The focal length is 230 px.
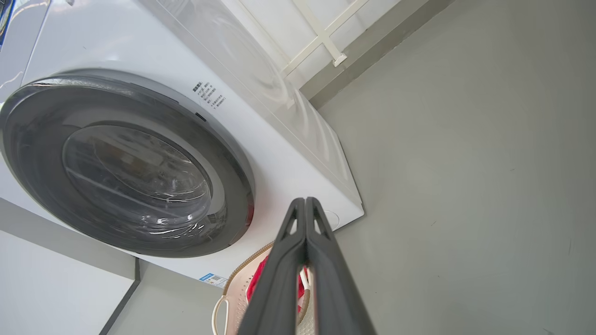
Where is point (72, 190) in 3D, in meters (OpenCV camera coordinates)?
(-0.498, 0.053, 0.496)

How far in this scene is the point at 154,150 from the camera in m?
0.47

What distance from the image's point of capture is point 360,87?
1050 mm

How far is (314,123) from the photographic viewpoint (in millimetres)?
706

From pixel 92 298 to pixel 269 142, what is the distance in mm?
1917

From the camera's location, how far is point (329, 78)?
1156 millimetres

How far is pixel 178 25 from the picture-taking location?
0.36 m

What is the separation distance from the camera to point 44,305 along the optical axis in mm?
1311

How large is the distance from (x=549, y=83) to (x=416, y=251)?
1.540 ft

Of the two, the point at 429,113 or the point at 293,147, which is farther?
the point at 429,113

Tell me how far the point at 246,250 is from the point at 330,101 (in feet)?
2.74

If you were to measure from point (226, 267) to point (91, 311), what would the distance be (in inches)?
60.97

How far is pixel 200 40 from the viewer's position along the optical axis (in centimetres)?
39.6

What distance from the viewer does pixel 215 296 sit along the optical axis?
89.0cm

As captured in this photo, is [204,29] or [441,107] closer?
[204,29]

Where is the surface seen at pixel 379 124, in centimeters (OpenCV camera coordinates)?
(29.2, -14.9, 80.5)

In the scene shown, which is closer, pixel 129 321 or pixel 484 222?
pixel 484 222

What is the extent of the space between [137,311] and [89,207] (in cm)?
125.7

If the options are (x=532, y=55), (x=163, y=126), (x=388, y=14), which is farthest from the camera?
(x=388, y=14)

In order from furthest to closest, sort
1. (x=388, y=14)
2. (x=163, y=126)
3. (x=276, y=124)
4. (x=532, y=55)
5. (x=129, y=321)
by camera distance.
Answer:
(x=129, y=321)
(x=388, y=14)
(x=532, y=55)
(x=276, y=124)
(x=163, y=126)

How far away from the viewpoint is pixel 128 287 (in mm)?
1562

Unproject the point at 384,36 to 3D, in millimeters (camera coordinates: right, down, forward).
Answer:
(407, -598, 1039)

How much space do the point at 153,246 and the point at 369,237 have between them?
1.816ft
